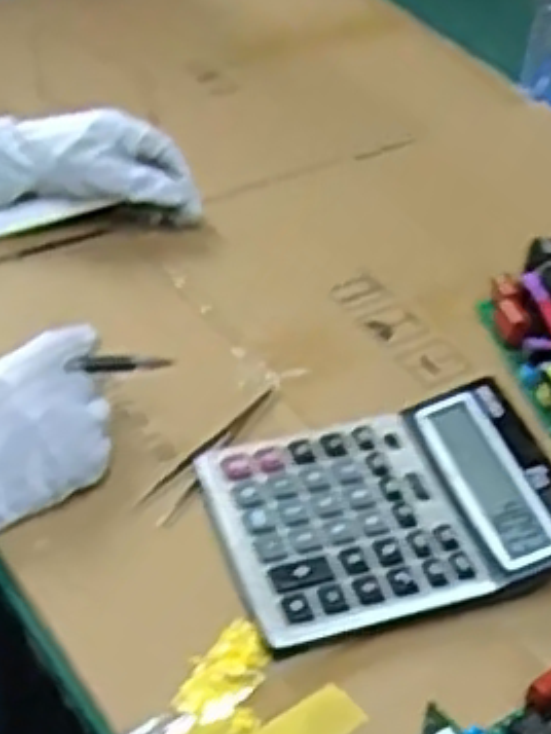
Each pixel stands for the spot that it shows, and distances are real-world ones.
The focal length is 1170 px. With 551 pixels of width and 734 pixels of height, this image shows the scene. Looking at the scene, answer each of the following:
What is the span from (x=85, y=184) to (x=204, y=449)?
25.4 centimetres

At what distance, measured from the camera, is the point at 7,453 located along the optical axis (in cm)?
62.9

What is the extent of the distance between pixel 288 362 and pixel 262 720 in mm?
277

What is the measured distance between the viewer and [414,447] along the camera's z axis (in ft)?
2.223

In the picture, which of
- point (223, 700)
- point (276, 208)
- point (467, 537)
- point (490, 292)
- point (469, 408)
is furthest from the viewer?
point (276, 208)

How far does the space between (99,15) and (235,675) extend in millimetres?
728

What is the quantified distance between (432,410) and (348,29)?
569 mm

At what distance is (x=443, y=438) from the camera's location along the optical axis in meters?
0.680

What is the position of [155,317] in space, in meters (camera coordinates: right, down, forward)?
(-0.080, -0.032, 0.813)

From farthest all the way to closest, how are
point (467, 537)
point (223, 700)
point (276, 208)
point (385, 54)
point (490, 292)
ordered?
point (385, 54), point (276, 208), point (490, 292), point (467, 537), point (223, 700)

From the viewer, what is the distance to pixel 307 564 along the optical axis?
0.608 m

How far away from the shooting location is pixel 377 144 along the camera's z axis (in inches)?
39.21

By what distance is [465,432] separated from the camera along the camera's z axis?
680mm

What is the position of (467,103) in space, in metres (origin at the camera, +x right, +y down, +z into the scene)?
(0.171, -0.231, 1.066)

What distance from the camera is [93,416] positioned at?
2.208 feet

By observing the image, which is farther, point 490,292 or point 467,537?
point 490,292

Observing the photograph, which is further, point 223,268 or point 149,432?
point 223,268

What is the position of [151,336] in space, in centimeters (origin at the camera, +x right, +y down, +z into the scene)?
(-8.1, -1.9, 79.4)

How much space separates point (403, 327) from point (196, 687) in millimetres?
319

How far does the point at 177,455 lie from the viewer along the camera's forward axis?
69.4 centimetres

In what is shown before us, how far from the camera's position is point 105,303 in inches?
32.31

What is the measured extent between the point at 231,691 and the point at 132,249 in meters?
0.395

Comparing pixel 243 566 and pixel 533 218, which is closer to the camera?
pixel 243 566
